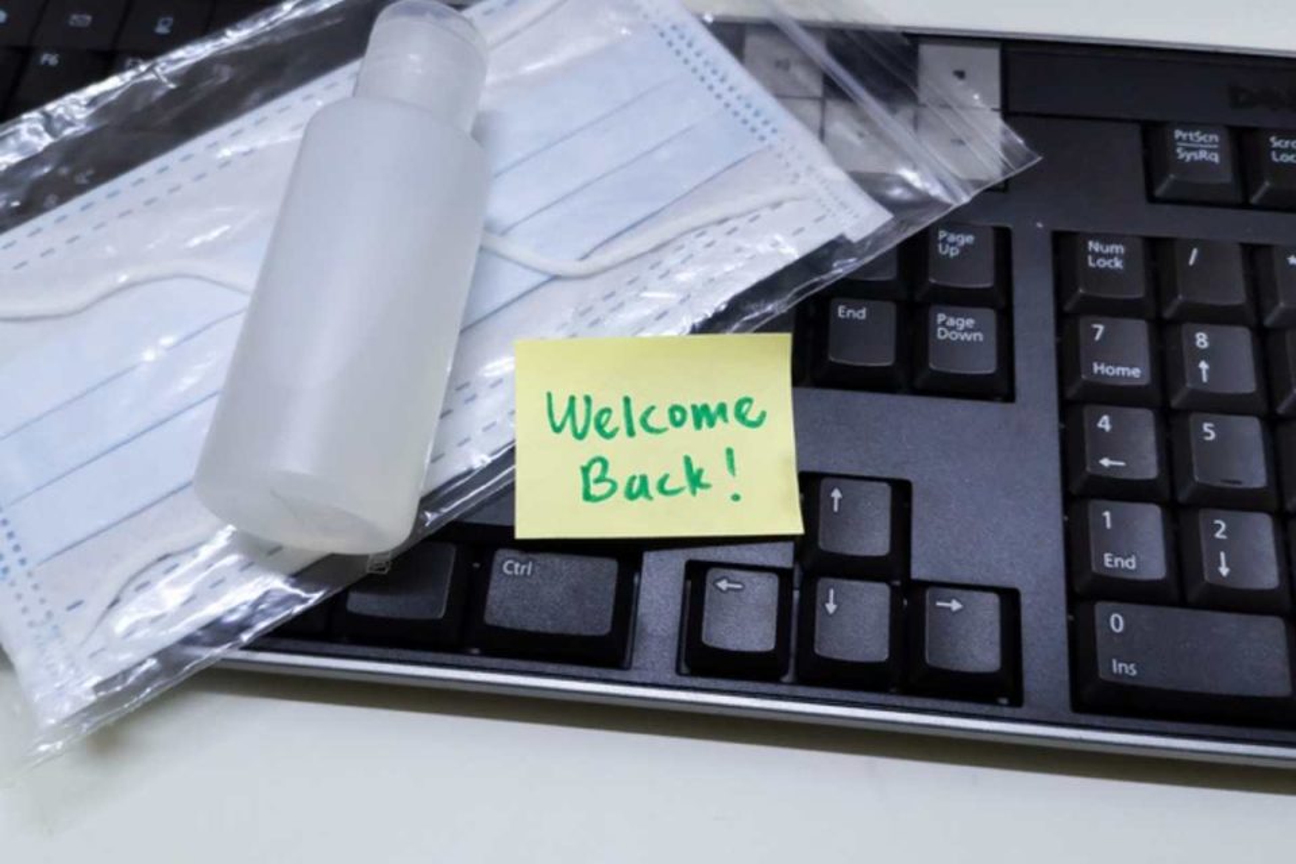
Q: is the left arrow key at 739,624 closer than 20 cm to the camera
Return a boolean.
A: false
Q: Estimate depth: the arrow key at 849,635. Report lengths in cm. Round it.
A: Roughly 31 cm from the viewpoint.
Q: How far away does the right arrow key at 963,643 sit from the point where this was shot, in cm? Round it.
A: I'd say 31 cm.
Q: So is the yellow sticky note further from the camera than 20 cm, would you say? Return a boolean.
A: true
